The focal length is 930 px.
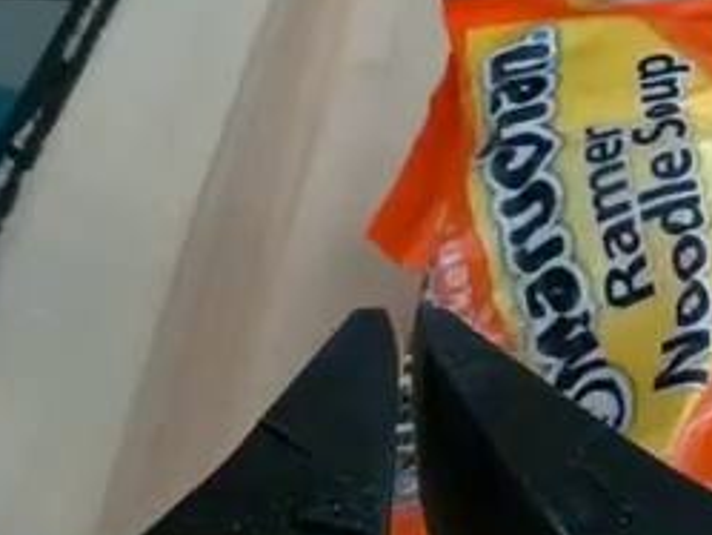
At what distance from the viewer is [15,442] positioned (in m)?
0.255

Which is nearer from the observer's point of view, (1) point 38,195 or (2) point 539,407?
(2) point 539,407

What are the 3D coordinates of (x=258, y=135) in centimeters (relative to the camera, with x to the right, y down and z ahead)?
(-3.2, -4.4, 30.3)

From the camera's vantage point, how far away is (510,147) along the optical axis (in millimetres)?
158

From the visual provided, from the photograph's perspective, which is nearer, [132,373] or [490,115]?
[490,115]

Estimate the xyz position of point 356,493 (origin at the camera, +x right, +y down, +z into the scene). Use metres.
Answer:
(0.000, 0.015, 0.065)

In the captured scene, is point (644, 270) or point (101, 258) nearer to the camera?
point (644, 270)

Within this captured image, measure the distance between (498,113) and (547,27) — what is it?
0.85 inches

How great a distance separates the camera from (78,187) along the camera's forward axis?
30.4cm

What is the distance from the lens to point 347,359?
9.0cm

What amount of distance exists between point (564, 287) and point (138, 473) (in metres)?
0.144

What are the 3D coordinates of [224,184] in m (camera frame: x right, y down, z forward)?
(-0.042, -0.027, 0.294)

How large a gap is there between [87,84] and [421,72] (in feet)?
0.402

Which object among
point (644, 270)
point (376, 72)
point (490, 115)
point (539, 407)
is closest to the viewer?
point (539, 407)

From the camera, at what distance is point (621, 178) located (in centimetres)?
14.4

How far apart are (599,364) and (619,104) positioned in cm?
4.6

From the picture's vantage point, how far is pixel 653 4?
0.170 m

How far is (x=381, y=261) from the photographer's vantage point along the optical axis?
26.8 cm

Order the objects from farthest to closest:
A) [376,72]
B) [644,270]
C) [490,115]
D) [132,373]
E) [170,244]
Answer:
[376,72] > [170,244] > [132,373] > [490,115] > [644,270]

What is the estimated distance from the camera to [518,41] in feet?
0.561

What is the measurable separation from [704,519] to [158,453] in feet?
0.659

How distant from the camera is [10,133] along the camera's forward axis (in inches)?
12.77

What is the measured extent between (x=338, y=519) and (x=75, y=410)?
211 millimetres
